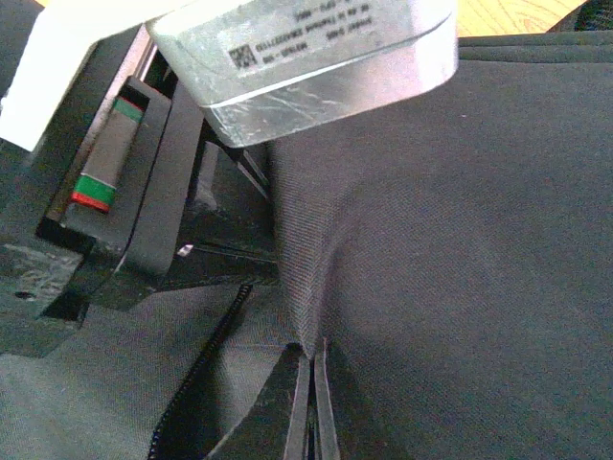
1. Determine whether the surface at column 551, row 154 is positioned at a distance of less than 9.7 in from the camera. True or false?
True
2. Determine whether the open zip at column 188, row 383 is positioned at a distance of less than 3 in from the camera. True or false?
False
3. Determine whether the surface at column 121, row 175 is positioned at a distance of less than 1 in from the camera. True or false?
False
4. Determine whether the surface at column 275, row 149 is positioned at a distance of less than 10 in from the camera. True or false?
True
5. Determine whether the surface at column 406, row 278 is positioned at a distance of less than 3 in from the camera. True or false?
False
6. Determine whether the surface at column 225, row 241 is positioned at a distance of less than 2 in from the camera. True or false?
False
